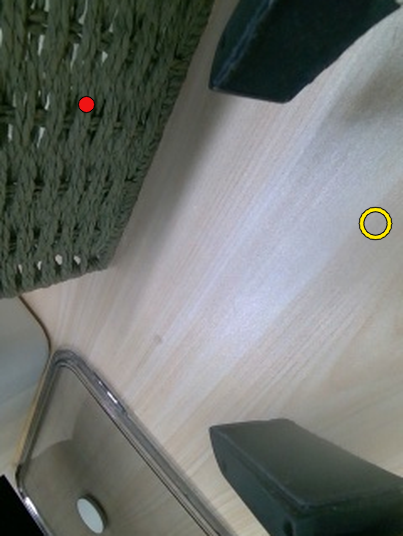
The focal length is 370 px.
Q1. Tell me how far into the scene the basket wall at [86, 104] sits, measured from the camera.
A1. About 13.3 cm

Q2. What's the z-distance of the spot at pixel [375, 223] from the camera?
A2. About 12.7 cm

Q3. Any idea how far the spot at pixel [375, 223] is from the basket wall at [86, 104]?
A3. About 11.0 cm

